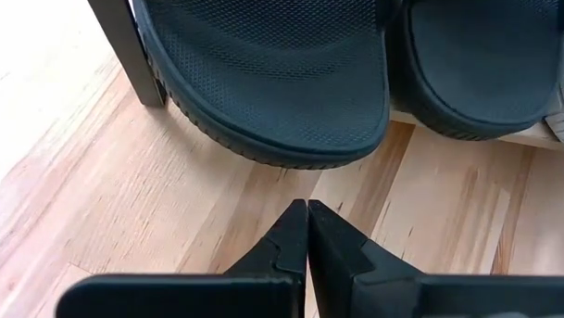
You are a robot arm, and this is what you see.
depth from camera for point (414, 207)
Measure in centimetres. A rough figure will do.
Answer:
19 cm
Which one is closer up, point (8, 186) or point (361, 76)?
Answer:
Point (361, 76)
Please report the distance between the lens and point (418, 6). Measure in centimetres. A rough figure will do.
Answer:
12 cm
hey which is further back, point (63, 216) or point (273, 237)
Answer:
Point (63, 216)
how far away is point (105, 59) from the camera in this shot
Measure in centimetres. A rough figure will do.
Answer:
16 cm
